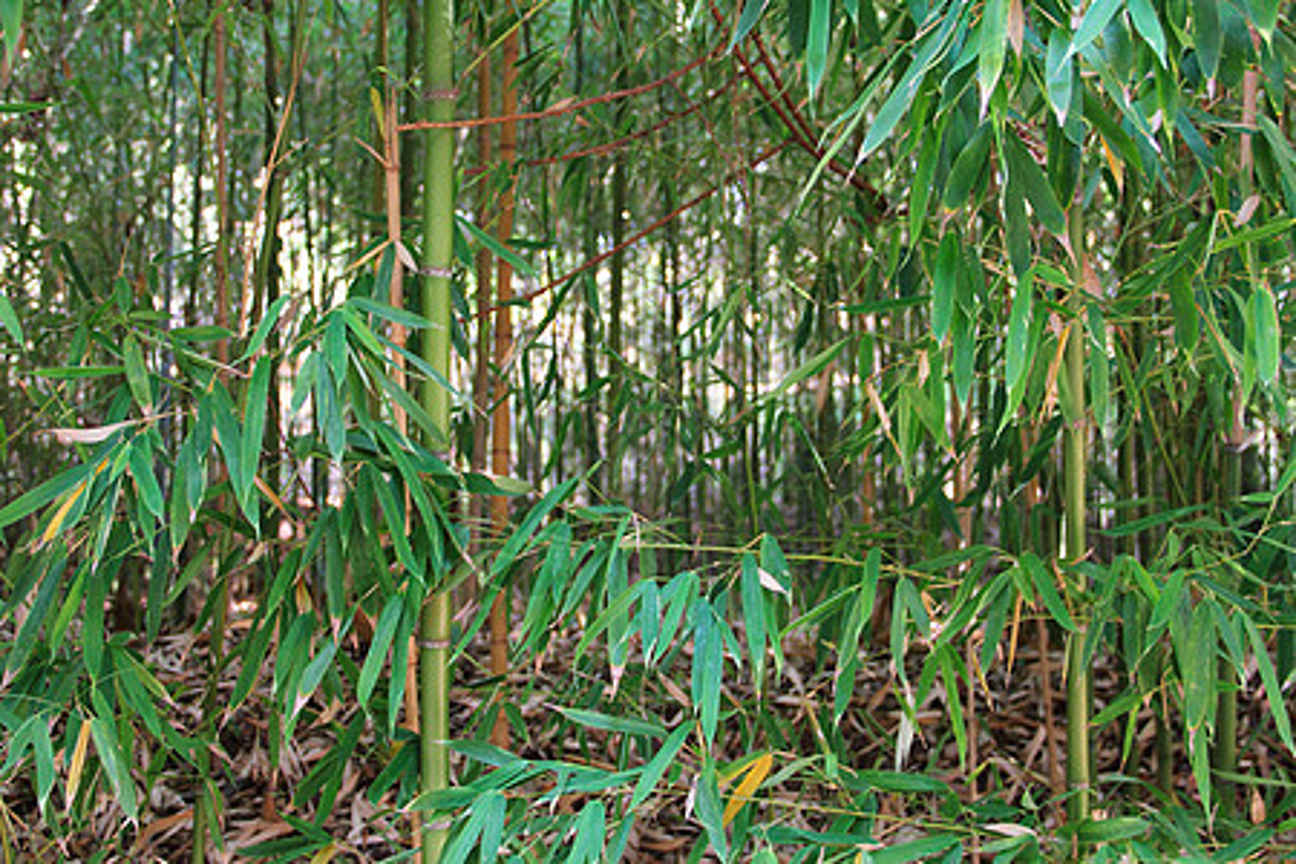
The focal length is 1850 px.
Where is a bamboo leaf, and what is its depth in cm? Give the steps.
Position in the image: (254, 427)
Edges: (249, 519), (263, 358)
Size in the image = sqrt((263 - 249)**2 + (519 - 358)**2) = 162 px
Real size ~ 15.0 cm
Distance from the camera = focal length * real size / size in the image = 1850 * 15.0 / 162 = 171.3 cm
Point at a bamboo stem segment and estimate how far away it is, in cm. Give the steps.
Position in the image: (1075, 525)
Edges: (1075, 819), (1081, 185)
Size in the image = sqrt((1081 - 1075)**2 + (819 - 185)**2) = 634 px
Real size ~ 68.1 cm
Distance from the camera = focal length * real size / size in the image = 1850 * 68.1 / 634 = 198.7 cm
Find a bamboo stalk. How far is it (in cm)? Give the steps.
Position in the image: (502, 393)
Edges: (496, 744), (514, 30)
Size in the image = sqrt((514 - 496)**2 + (744 - 30)**2) = 714 px
Real size ~ 93.9 cm
Distance from the camera = focal length * real size / size in the image = 1850 * 93.9 / 714 = 243.3 cm
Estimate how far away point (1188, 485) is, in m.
2.85
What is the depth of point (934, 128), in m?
1.61
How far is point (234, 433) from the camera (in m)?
1.74
